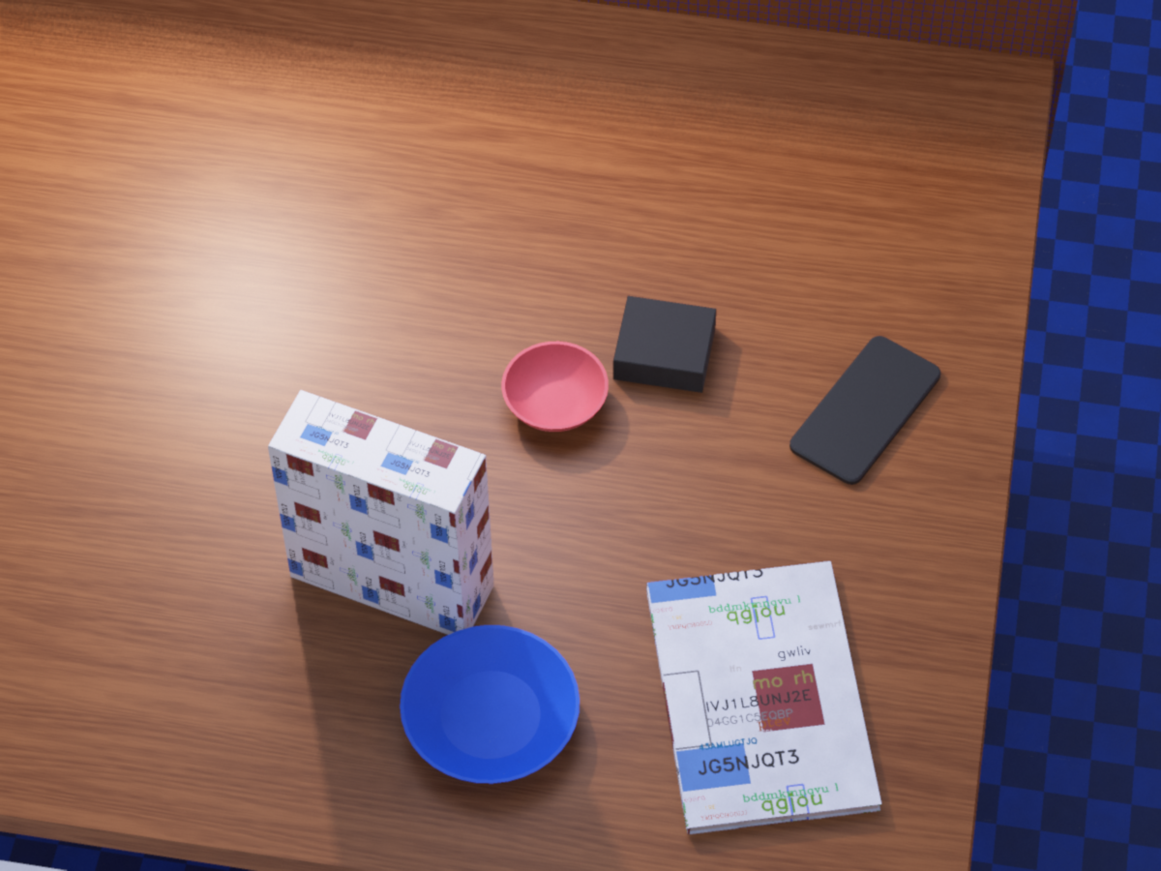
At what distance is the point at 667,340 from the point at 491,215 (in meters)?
0.230

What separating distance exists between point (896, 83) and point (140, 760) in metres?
0.973

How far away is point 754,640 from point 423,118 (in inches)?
25.35

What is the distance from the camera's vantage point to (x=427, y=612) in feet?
7.987

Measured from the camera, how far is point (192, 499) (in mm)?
2529

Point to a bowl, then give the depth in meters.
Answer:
[554,385], 2.588 meters

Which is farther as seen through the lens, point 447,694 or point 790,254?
point 790,254

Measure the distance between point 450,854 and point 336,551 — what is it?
268 mm

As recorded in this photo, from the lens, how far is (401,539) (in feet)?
7.716

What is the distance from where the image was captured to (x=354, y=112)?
2.769 meters

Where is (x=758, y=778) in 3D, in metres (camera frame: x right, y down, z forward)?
(0.143, 0.276, 2.362)

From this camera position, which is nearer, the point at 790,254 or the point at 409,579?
the point at 409,579

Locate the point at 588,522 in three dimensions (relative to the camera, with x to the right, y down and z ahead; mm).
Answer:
(7, 74, 2513)

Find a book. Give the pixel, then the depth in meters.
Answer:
(761, 698), 2.403 meters

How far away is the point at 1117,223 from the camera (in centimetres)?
355.8

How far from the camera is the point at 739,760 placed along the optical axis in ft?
7.781

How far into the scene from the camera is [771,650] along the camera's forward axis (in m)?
2.428

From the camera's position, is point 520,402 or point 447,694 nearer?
point 447,694

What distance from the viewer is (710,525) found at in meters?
2.511
